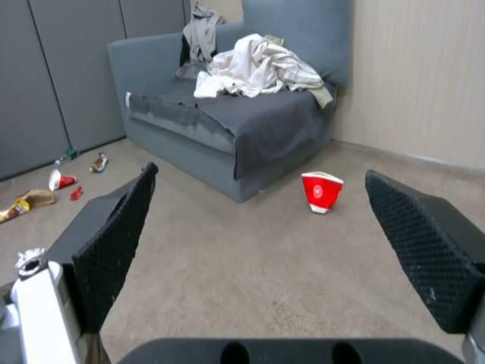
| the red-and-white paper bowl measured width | 13.1 cm. |
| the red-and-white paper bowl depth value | 90.9 cm. |
